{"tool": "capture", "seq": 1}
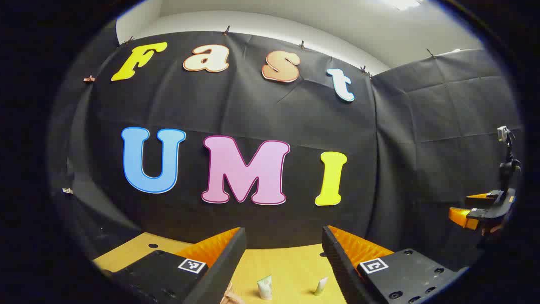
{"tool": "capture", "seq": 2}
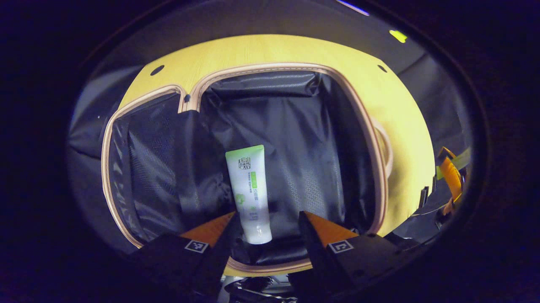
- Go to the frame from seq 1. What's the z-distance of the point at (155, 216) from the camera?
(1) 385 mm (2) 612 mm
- (2) 612 mm
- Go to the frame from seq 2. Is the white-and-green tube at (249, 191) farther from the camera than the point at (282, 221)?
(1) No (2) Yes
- (1) No
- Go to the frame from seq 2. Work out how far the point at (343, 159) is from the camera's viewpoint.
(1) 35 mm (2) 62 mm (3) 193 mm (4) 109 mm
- (3) 193 mm
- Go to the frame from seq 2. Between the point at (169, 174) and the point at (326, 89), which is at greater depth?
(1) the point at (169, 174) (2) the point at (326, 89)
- (2) the point at (326, 89)
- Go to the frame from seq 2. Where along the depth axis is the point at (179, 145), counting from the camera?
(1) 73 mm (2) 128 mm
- (2) 128 mm
